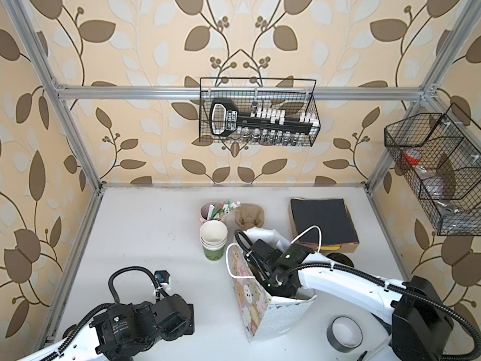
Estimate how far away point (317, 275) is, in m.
0.55
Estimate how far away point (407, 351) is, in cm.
45.9
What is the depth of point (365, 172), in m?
1.21
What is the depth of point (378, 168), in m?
1.17
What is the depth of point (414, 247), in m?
1.00
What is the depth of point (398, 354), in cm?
48.1
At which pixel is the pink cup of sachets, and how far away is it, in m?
(209, 210), 0.900 m
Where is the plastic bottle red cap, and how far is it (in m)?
(429, 176), 0.703 m
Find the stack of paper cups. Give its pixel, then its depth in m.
(213, 235), 0.967 m
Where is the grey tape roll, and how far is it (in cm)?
(331, 340), 80.8 cm
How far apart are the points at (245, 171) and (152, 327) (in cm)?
82.0
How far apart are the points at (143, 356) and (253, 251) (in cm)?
47.1
